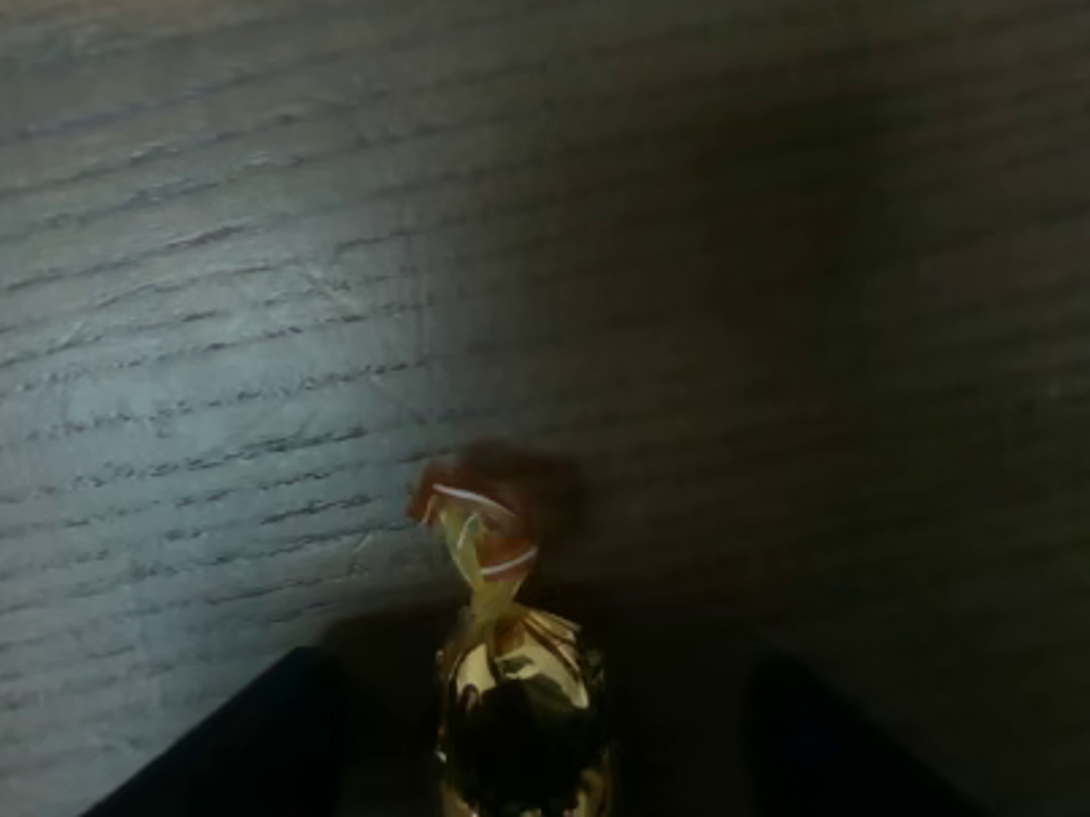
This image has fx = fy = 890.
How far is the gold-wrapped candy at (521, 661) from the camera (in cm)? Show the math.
Real size ≈ 1.6 cm
Edges: (439, 670), (592, 654)
Apparent size = √((592 − 439)² + (670 − 654)²) = 154 px
Distance = focal length × real size ÷ apparent size = 890 × 1.6 ÷ 154 = 9.2 cm
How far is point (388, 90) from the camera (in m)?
0.096
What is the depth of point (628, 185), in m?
0.098
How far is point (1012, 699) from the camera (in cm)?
10.4
